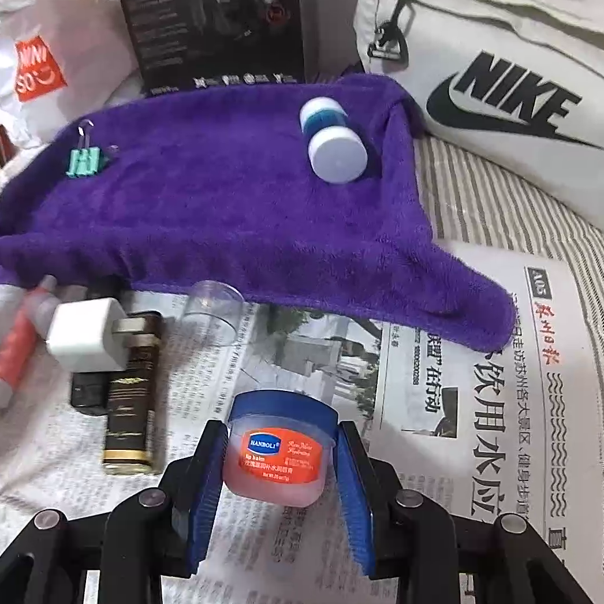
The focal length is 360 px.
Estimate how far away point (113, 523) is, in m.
0.06
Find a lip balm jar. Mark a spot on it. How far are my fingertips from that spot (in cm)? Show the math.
Where the fingertips would meet: at (284, 437), depth ≈ 12.9 cm
Lip balm jar: at (281, 433), depth ≈ 10.7 cm
Forward = object depth − fingertip depth = 10.7 − 12.9 = -2.2 cm
Right of the fingertips ≈ -0.1 cm
Down from the fingertips ≈ -0.8 cm
Distance = √(forward² + right² + down²) = √((-2.2)² + (-0.1)² + (-0.8)²) = 2.3 cm
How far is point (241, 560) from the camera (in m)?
0.11
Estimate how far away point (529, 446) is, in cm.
11.9
